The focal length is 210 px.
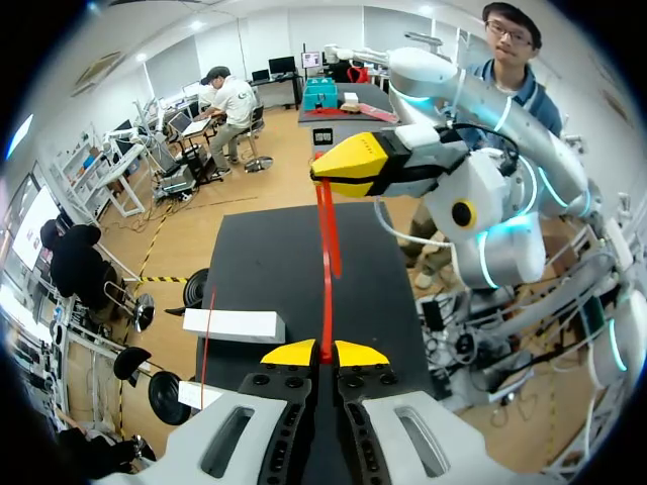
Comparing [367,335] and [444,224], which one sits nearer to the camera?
[444,224]

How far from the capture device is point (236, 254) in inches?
28.95

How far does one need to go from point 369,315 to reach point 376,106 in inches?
72.07

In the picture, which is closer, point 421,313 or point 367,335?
point 367,335

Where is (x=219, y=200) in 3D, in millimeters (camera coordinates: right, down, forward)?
(-1186, -540, 2091)

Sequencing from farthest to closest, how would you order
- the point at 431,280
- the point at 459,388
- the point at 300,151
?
the point at 300,151, the point at 431,280, the point at 459,388

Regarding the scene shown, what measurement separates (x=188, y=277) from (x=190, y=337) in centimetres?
54.7

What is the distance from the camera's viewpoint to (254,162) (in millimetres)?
2379

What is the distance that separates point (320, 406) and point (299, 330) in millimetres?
228

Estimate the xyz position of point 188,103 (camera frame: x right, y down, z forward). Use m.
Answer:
(-3.151, -3.305, 3.194)

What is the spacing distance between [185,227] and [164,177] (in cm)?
84.9

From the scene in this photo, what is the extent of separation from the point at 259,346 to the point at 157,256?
1.96 meters

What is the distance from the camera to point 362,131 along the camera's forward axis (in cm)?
150.0

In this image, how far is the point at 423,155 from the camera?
13.8 cm

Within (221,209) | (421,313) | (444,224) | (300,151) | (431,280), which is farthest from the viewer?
(300,151)

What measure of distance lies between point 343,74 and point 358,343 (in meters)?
4.05

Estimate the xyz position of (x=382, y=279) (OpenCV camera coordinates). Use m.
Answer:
(0.173, 0.094, 0.665)

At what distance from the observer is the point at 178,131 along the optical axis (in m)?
1.58

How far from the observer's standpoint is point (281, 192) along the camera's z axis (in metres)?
2.09

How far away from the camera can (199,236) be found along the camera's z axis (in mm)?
1815

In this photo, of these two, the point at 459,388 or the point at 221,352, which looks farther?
the point at 459,388

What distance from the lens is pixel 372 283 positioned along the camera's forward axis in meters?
0.66

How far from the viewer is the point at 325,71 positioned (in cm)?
300.6
